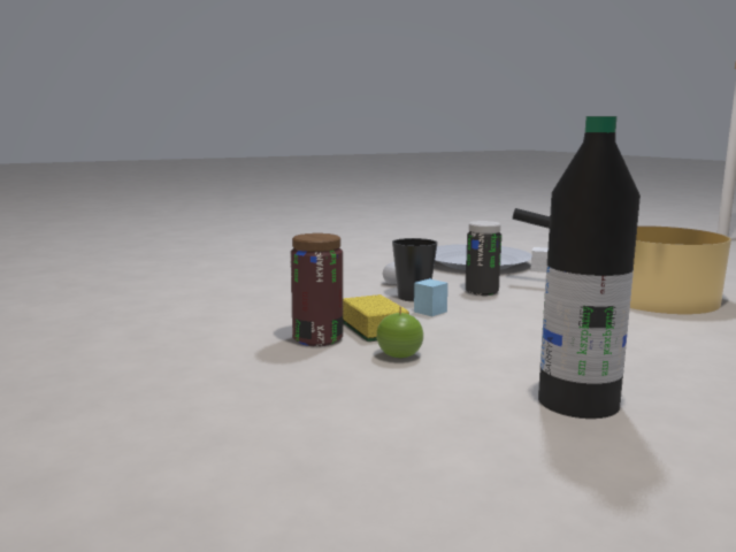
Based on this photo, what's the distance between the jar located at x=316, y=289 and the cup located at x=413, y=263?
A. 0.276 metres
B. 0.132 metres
A
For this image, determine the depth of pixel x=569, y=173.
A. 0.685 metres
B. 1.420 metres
A
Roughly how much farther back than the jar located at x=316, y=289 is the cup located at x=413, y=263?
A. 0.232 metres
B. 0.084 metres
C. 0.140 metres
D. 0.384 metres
A
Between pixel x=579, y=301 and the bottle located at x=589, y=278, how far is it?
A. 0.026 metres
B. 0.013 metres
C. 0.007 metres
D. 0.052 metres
A
